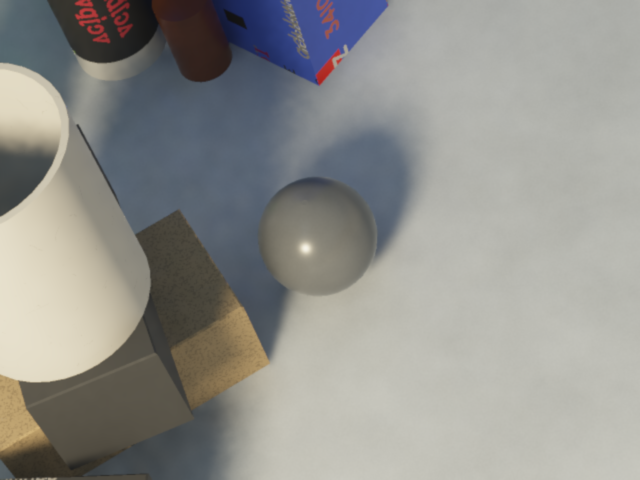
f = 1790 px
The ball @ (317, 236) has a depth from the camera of 819 mm.
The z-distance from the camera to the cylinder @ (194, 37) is 925 mm.
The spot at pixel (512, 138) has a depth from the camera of 891 mm.
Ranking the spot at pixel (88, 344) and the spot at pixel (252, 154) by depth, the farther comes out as the spot at pixel (252, 154).
